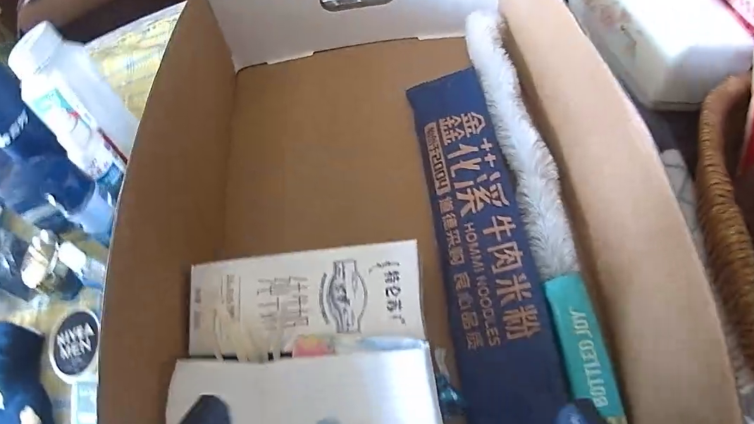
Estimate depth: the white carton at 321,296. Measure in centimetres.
22.0
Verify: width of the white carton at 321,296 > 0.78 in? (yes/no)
Yes.
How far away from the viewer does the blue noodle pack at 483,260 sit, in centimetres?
25.0
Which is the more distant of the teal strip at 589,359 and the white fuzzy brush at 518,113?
white fuzzy brush
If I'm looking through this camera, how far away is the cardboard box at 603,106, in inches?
8.0
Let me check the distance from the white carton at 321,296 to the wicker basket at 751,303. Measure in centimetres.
23.1
